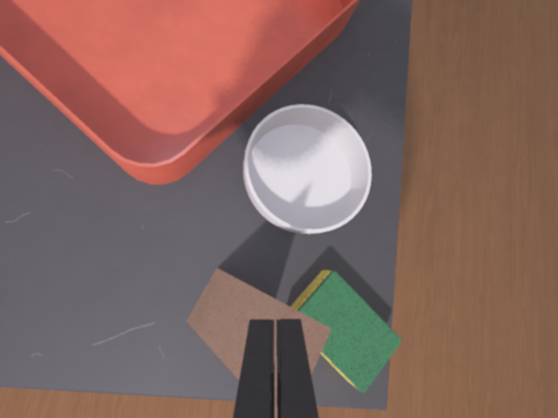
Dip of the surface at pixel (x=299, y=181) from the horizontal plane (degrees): 0°
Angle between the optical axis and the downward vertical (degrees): 16°
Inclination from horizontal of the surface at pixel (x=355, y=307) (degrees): 0°
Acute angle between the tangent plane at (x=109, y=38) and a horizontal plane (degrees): 0°
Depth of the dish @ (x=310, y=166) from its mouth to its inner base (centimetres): 3.0 cm
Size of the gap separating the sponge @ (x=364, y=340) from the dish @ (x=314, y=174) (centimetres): 3.5 cm
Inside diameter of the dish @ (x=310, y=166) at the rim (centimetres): 11.2 cm
